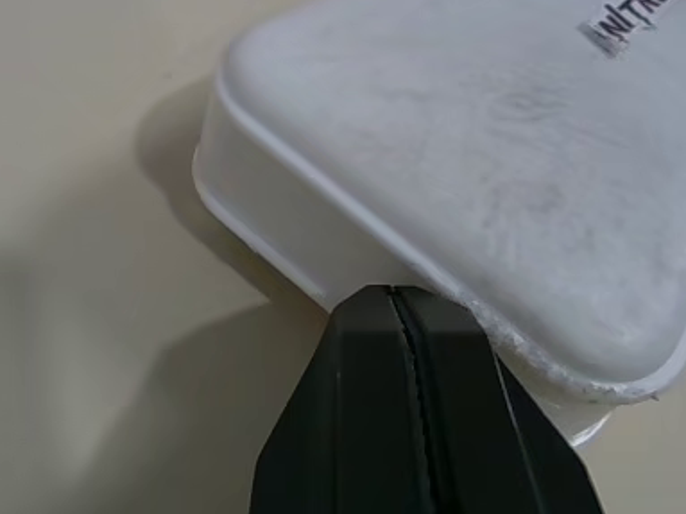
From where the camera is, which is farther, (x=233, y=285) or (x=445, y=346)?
(x=233, y=285)

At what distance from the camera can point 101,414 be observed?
10.5 centimetres

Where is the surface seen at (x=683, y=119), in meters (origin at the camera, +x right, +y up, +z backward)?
(0.062, 0.025, -0.129)

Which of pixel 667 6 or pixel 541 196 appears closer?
pixel 541 196

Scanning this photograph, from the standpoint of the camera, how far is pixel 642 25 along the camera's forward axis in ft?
0.48

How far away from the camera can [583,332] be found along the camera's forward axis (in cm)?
9.0

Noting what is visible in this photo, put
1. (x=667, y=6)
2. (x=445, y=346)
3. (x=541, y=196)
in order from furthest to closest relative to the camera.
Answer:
(x=667, y=6) > (x=541, y=196) > (x=445, y=346)

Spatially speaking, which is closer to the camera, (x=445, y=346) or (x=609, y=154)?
(x=445, y=346)

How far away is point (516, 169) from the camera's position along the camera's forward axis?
0.344ft

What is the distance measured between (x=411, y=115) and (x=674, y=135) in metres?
0.05

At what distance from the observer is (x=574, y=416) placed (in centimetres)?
9.4

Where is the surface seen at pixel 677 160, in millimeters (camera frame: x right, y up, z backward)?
(57, 16, -120)

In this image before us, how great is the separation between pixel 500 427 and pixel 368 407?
0.040ft

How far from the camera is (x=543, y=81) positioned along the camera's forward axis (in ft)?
0.40

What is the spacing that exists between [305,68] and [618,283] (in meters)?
0.06

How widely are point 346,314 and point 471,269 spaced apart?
2.2 centimetres

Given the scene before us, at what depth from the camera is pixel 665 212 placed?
10.9 cm

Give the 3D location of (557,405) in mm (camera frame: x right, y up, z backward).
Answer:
(28, -20, -93)

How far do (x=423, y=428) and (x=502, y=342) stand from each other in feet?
0.10

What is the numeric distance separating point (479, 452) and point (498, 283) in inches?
1.33

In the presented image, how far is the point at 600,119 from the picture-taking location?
0.12 m

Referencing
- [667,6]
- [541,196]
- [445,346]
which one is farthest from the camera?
[667,6]

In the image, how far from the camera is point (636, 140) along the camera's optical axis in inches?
4.71
